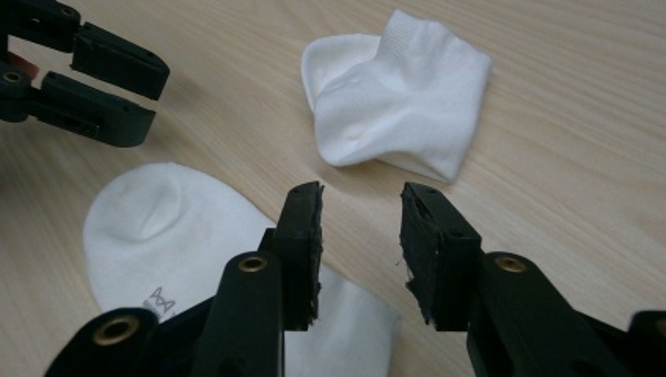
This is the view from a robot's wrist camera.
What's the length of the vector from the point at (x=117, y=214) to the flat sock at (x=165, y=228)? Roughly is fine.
31 mm
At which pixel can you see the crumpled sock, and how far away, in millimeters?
(x=401, y=98), 177 mm
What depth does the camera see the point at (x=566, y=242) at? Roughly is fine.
150 mm
